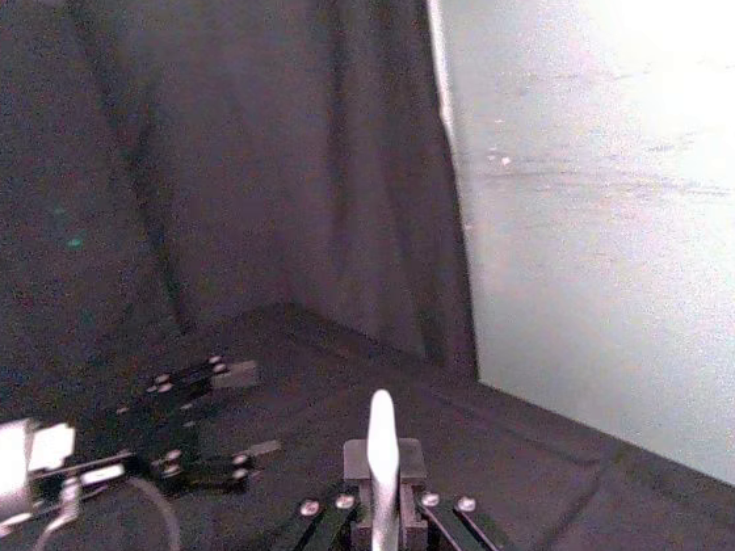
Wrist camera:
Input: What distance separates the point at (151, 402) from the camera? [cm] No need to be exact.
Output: 36 cm
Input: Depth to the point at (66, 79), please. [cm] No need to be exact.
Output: 63 cm
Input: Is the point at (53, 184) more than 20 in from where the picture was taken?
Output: yes
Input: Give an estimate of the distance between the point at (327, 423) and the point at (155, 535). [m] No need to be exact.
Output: 0.18 m
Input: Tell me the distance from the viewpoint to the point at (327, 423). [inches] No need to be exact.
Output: 21 in
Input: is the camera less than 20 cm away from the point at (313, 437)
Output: no
